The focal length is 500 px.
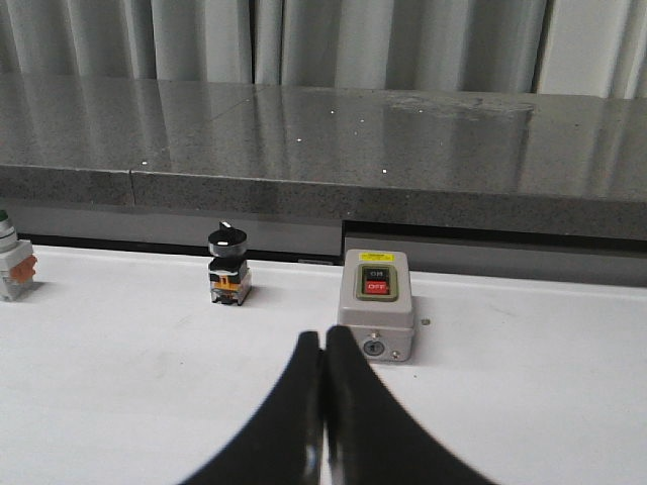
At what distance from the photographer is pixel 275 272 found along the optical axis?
0.528m

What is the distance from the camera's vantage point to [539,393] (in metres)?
0.370

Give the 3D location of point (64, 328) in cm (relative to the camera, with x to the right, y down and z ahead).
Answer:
(-22.0, 8.4, 43.1)

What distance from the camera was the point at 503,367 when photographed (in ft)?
1.297

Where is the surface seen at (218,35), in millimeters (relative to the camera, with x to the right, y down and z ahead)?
(-218, -419, 1075)

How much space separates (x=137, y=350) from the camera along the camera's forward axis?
40.8cm

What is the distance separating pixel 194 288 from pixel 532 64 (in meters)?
0.889

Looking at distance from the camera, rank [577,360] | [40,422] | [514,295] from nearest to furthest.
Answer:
[40,422] < [577,360] < [514,295]

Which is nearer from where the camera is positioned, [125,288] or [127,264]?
[125,288]

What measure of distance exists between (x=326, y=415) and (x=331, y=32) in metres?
1.112

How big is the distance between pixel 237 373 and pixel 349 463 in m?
0.336

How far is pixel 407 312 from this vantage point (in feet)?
1.228

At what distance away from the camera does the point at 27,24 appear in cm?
113.9

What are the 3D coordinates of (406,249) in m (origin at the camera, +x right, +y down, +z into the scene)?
(0.092, 0.020, 0.531)

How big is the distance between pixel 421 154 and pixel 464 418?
0.346 metres

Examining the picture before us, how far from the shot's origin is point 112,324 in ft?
1.441

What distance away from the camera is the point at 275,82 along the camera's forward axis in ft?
3.618

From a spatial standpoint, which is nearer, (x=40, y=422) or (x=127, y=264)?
(x=40, y=422)

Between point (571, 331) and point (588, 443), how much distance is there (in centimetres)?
13.1

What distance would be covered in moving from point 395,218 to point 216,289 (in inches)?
7.45

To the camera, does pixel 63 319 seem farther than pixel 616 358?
Yes

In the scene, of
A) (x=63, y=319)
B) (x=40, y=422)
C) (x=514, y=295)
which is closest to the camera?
(x=40, y=422)

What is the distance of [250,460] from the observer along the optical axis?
2.57 inches
